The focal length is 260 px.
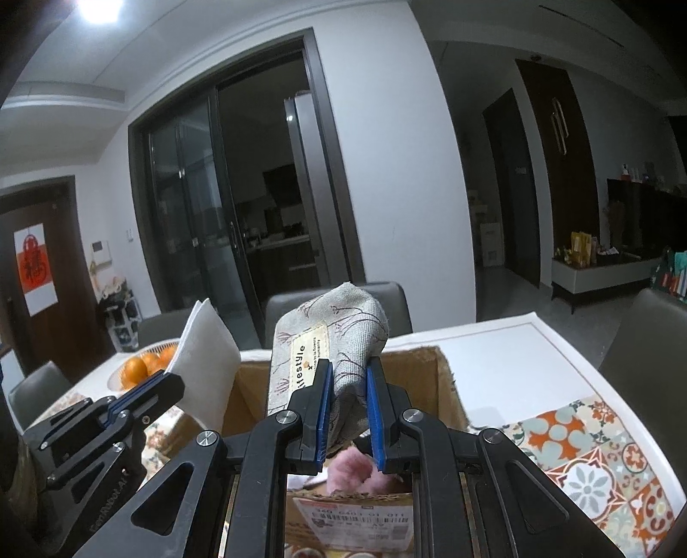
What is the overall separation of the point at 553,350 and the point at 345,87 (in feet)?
4.64

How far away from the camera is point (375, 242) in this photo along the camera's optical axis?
132.1 cm

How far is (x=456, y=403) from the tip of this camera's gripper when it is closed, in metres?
0.09

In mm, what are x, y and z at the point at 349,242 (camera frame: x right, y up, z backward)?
(11, 275, -1354)

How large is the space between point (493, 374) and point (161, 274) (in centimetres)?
212.5

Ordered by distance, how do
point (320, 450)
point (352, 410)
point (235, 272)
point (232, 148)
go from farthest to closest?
1. point (232, 148)
2. point (235, 272)
3. point (352, 410)
4. point (320, 450)

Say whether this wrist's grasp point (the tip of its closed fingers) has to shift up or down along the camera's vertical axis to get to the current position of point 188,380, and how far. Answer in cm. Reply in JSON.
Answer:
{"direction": "down", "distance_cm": 2.1}

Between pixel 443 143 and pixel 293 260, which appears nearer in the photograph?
pixel 443 143

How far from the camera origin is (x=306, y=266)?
3356mm

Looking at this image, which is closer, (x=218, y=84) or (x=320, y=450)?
(x=320, y=450)

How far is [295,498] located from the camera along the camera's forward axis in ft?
0.38

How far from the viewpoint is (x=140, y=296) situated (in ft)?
5.49

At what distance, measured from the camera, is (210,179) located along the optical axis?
1.43 m

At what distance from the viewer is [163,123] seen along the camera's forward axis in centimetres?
130.3

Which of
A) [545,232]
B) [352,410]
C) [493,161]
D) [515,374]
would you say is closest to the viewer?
[352,410]

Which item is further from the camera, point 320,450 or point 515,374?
point 515,374

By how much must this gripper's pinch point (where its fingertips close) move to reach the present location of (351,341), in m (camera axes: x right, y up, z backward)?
(0.001, 0.014, -0.003)

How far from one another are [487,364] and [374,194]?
104.6 centimetres

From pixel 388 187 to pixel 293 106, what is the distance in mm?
873

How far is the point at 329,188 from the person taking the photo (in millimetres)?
1363

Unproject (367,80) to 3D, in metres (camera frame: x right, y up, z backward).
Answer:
(0.103, 1.112, -1.028)

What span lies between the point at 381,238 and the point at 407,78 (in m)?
0.90

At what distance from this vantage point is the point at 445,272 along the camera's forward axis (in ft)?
4.33

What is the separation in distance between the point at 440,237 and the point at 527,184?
181.4 cm

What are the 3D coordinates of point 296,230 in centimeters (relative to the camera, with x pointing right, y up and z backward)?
(-70.5, 90.5, -356.5)

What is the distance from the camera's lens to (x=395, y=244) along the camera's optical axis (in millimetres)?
1310

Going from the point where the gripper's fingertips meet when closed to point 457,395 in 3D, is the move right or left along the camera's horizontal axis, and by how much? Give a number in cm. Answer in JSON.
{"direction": "right", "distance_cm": 7.7}
